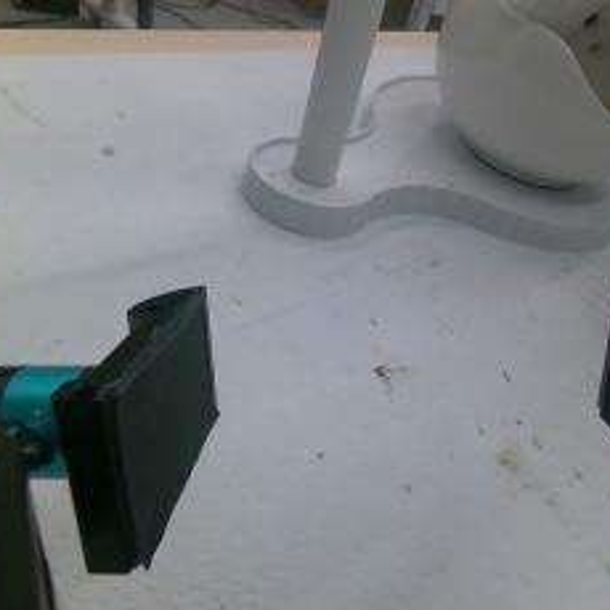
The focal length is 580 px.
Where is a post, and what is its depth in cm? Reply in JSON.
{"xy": [335, 91], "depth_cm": 22.9}
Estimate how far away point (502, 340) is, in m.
0.236
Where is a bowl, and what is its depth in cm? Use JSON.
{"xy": [566, 86], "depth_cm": 25.5}
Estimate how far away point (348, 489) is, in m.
0.167
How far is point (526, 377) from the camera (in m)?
0.223
